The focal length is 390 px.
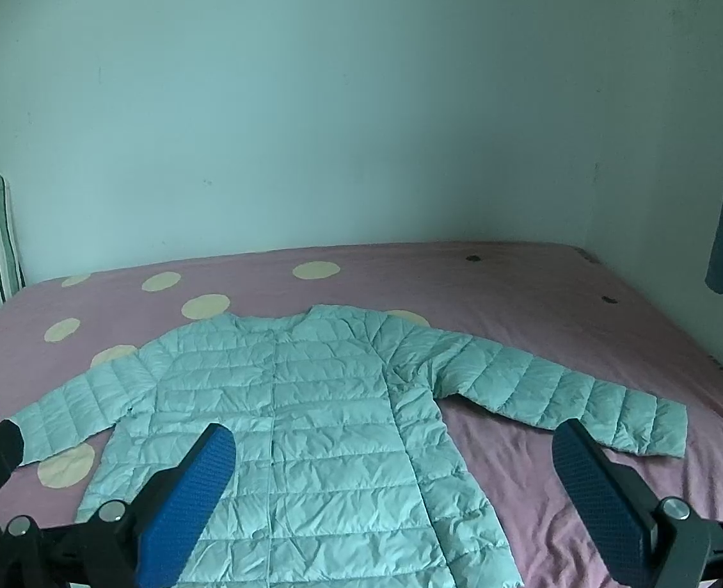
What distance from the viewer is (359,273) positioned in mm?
890

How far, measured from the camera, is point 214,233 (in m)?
0.998

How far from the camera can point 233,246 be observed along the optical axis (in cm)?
101.8

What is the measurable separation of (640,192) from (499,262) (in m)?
0.452

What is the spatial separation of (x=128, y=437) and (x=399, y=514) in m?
0.360

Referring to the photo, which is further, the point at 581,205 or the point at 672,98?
the point at 581,205

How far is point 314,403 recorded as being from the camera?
0.491 m

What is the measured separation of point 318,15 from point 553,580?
44.10 inches

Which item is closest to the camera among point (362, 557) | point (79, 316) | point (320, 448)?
point (362, 557)

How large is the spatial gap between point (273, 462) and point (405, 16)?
984mm

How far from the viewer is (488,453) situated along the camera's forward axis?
0.426 m

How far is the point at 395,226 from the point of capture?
1.040 metres

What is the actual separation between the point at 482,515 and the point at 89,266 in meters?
1.198

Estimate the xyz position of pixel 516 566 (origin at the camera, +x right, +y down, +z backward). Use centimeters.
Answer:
(12.9, 23.4, -25.8)

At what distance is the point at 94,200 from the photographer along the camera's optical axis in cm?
90.7

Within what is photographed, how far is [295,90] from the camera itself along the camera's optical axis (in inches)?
33.93

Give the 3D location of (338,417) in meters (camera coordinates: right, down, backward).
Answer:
(-0.030, 0.151, -0.463)

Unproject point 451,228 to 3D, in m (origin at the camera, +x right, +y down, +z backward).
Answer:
(0.247, -0.181, -1.056)

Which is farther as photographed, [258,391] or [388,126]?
[388,126]

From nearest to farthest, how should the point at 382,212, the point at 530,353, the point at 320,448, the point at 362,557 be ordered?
the point at 362,557 → the point at 320,448 → the point at 530,353 → the point at 382,212

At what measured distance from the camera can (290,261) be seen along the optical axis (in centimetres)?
95.9

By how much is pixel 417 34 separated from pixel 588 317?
0.779 m
